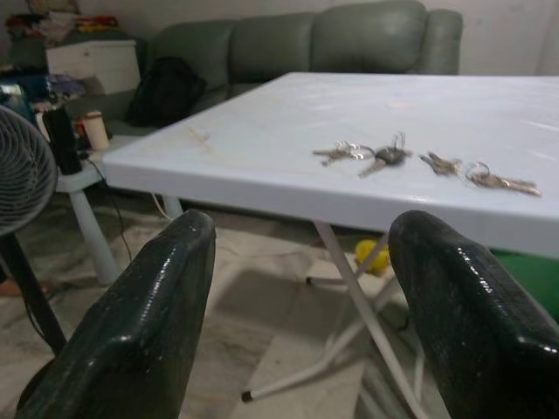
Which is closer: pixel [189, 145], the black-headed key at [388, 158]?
the black-headed key at [388, 158]

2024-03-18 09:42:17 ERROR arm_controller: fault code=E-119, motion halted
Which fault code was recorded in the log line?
The recorded fault code was E-119.

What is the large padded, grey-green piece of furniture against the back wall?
It is a sofa.

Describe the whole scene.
A white table with keys lying on it stands in a room with a pale floor, and a grey-green sofa sits behind it. Part of a fan is visible on the left, near a small stand holding various items. Two glossy black gripper fingers reach in from the bottom of the view.

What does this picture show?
It shows a gripper's view of a white table with keys on it, in a room with a sofa in the background.

